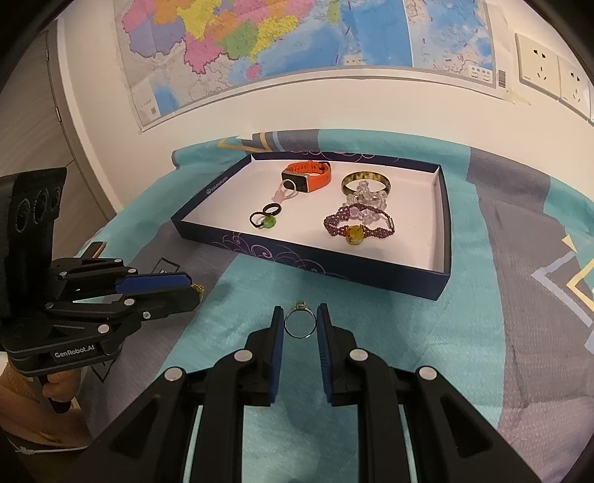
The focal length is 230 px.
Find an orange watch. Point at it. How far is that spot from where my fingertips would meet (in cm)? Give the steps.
Where the fingertips would meet: pixel (300, 319), depth ≈ 12.9 cm
Orange watch: pixel (310, 177), depth ≈ 26.6 cm
Forward = object depth - fingertip depth = 26.6 - 12.9 = 13.7 cm
Right of the fingertips ≈ 1.3 cm
Down from the fingertips ≈ -13.4 cm
Straight-line distance = sqrt(forward^2 + right^2 + down^2) = sqrt(13.7^2 + 1.3^2 + (-13.4)^2) = 19.2 cm
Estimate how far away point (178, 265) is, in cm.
23.3
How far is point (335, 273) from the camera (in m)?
0.180
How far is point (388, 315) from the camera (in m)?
0.153
